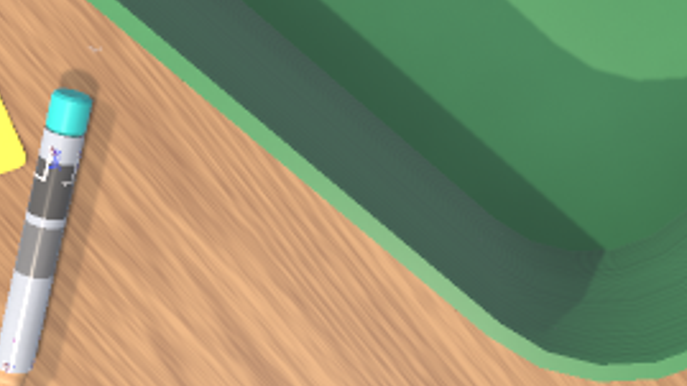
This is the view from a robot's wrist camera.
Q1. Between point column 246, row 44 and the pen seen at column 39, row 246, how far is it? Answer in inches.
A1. 3.8 inches.

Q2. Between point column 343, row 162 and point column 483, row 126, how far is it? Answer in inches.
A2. 2.9 inches.

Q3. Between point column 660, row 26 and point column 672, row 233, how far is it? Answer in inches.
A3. 2.3 inches.

